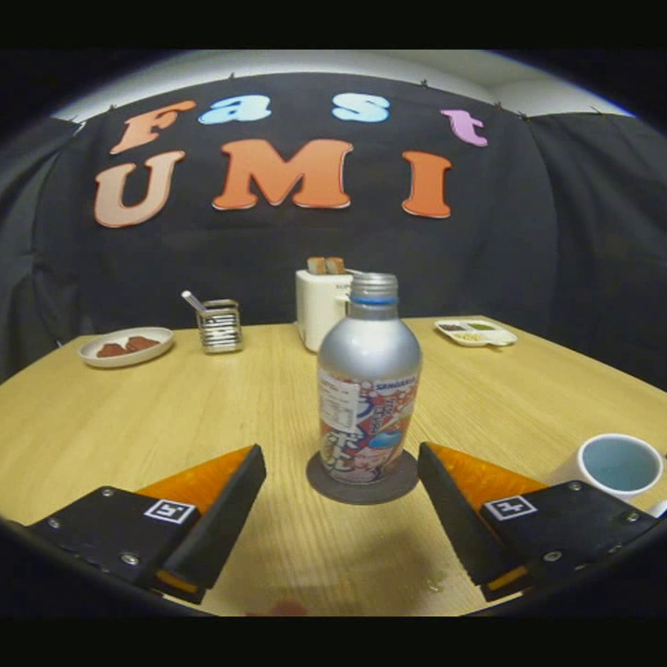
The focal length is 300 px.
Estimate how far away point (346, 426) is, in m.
0.19
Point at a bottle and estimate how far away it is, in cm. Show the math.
Pixel: (371, 355)
Opposite edges: (318, 378), (418, 378)
Span in the image = 418 - 318 = 100 px
True span ≈ 6.3 cm
Depth = focal length * true span / span in the image = 300 * 6.3 / 100 = 18.9 cm
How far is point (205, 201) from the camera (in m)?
0.61
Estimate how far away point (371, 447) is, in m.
0.20
